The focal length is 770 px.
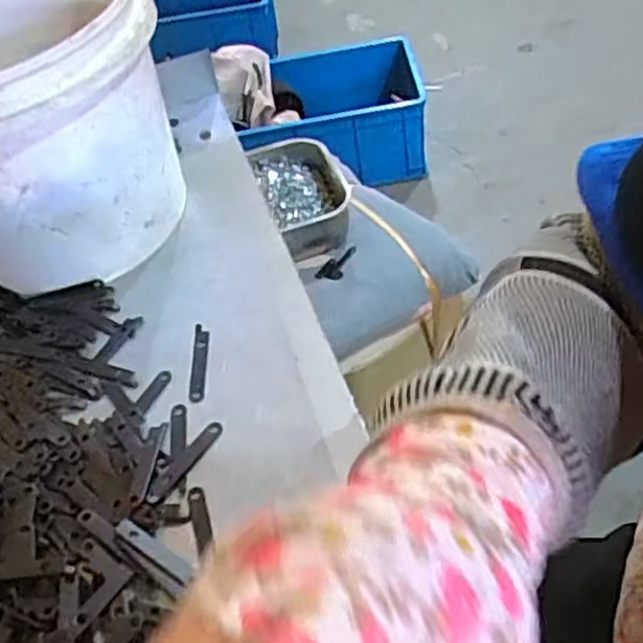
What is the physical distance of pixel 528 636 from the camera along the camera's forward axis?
20.2cm

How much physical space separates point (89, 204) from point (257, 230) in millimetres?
110

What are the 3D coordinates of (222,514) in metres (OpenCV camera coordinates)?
(-0.048, 0.092, 0.367)

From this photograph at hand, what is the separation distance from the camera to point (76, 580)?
0.35 meters

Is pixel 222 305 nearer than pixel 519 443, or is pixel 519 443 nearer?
pixel 519 443

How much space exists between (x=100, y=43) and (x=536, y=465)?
1.009ft

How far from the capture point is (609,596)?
458 mm

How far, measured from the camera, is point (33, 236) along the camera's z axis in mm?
451

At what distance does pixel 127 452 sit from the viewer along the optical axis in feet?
1.29

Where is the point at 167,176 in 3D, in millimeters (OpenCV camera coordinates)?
(-101, -96, 501)

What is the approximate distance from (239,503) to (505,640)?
0.19 meters

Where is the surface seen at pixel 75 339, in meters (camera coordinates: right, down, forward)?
(-0.148, 0.011, 0.459)

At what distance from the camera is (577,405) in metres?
0.29

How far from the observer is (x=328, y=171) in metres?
0.93

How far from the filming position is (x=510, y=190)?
5.569ft

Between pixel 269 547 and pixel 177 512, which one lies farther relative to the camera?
pixel 177 512

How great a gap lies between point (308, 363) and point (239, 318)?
61 mm

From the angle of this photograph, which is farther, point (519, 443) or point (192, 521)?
point (192, 521)

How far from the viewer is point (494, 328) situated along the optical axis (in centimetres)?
30.8

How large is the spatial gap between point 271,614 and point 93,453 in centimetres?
24.7

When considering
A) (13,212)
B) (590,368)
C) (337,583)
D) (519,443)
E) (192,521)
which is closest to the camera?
(337,583)

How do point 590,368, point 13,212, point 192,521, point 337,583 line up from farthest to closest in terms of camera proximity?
point 13,212, point 192,521, point 590,368, point 337,583

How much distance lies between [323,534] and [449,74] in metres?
2.02
